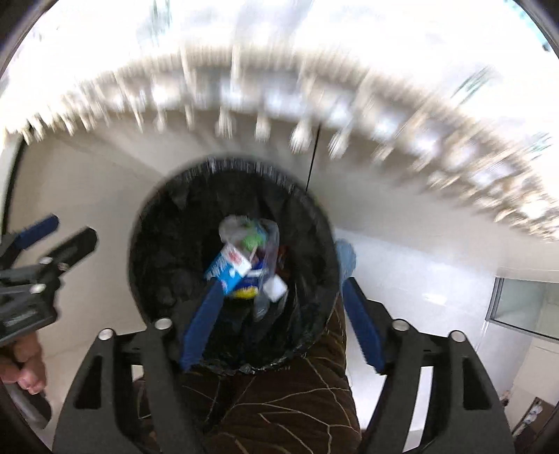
between the surface at (378, 254) and the surface at (242, 62) which is further from camera
Answer: The surface at (378, 254) is deeper.
depth from camera for the surface at (314, 192)
Answer: It's about 0.371 m away.
Say the depth of the surface at (126, 303).
Answer: Maybe 0.511 m.
Tell me if the surface at (361, 165) is nearer to the camera than 0.51 m.
Answer: yes
I want to know how far the surface at (412, 138) is from the camera.
Answer: Estimated at 0.101 m.
The surface at (340, 49) is how far from the camera?
Answer: 0.062 m from the camera.
